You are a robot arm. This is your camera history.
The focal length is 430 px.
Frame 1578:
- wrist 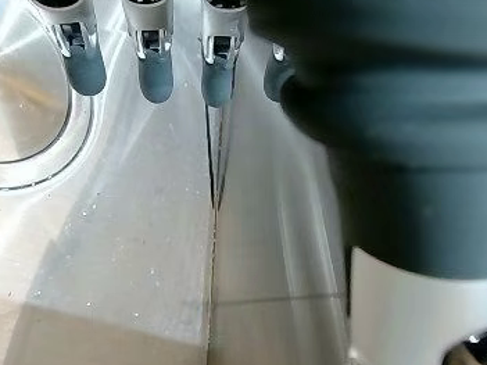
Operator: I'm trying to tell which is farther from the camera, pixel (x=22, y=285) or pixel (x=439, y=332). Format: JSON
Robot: {"estimate": "pixel (x=22, y=285)"}
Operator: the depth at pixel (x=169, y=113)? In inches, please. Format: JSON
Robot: {"estimate_in": 14.7}
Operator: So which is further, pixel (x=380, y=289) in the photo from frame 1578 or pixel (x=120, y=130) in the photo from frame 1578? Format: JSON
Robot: {"estimate": "pixel (x=120, y=130) in the photo from frame 1578"}
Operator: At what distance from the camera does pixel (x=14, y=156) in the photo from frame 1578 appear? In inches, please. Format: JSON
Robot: {"estimate_in": 9.2}
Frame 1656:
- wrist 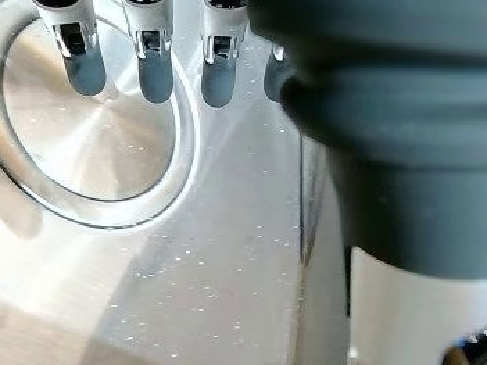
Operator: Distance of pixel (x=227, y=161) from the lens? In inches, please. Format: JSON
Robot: {"estimate_in": 13.1}
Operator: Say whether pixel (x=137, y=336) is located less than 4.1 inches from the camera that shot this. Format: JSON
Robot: {"estimate": false}
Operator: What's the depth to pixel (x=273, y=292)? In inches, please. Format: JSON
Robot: {"estimate_in": 13.2}
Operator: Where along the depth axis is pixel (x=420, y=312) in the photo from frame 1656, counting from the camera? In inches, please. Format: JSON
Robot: {"estimate_in": 2.7}
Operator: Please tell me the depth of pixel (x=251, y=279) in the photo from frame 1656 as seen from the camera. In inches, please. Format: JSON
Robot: {"estimate_in": 12.6}
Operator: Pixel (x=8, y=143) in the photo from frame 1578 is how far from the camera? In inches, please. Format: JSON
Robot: {"estimate_in": 9.1}
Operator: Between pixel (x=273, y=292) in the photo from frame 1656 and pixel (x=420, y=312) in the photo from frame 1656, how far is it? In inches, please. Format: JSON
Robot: {"estimate_in": 10.8}
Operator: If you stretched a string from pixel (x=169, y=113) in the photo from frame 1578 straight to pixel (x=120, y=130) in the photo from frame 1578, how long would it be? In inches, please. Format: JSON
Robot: {"estimate_in": 2.8}
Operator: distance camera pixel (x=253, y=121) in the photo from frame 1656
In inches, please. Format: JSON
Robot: {"estimate_in": 14.8}
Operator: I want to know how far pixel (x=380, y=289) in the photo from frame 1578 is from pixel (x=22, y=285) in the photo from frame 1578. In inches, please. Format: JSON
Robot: {"estimate_in": 8.1}
